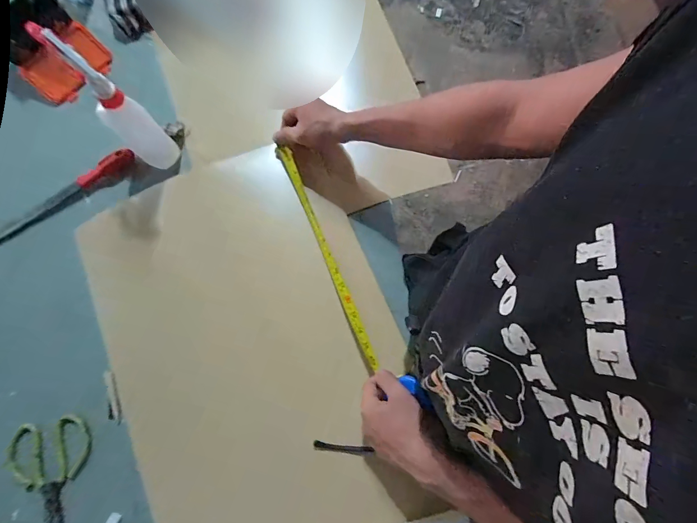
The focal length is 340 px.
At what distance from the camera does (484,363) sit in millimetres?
261

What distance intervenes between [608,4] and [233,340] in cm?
227.1

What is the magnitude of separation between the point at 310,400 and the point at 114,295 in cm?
36.7

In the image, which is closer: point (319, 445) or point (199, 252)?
point (319, 445)

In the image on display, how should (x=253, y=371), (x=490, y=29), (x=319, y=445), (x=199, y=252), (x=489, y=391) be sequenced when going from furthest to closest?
(x=490, y=29) → (x=199, y=252) → (x=253, y=371) → (x=319, y=445) → (x=489, y=391)

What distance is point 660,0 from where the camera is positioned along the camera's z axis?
69.85 inches

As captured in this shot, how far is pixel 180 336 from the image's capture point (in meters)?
0.571

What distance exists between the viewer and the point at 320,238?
0.569 meters

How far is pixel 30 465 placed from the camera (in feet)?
1.667

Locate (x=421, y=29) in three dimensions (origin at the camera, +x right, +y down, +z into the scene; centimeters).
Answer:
(34.8, -110.4, 162.8)

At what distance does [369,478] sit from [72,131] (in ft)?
2.773

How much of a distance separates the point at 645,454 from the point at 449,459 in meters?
0.277

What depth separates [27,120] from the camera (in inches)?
25.05

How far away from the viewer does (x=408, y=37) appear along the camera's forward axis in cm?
158.6

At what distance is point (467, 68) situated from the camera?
5.269ft

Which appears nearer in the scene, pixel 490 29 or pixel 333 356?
pixel 333 356

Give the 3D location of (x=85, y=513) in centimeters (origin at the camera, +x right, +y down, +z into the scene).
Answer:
(-39.0, 37.3, 50.7)

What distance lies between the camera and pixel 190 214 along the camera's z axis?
627mm

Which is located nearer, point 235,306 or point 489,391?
point 489,391

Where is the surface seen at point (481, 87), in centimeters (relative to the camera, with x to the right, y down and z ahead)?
(15.0, -19.7, 38.6)

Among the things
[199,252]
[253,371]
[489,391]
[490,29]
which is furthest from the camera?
[490,29]

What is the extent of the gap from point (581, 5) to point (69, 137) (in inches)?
85.01

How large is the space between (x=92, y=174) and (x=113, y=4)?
331 mm
